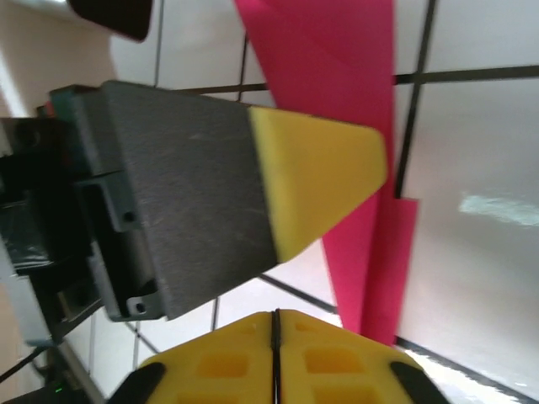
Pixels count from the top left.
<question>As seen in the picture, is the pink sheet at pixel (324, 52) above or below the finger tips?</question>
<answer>above</answer>
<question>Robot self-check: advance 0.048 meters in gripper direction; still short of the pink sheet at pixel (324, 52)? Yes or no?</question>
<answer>yes</answer>
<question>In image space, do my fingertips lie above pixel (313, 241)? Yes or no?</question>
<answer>no</answer>
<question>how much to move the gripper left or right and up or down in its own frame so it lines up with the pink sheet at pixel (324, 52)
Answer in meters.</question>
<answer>0.022 right, 0.068 up</answer>
